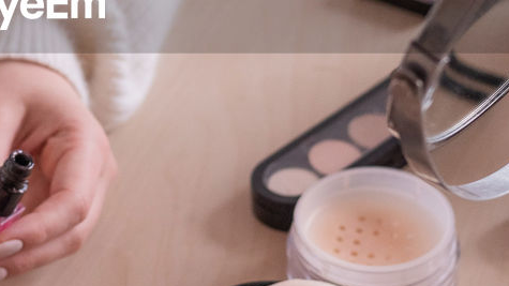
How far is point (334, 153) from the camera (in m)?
0.73
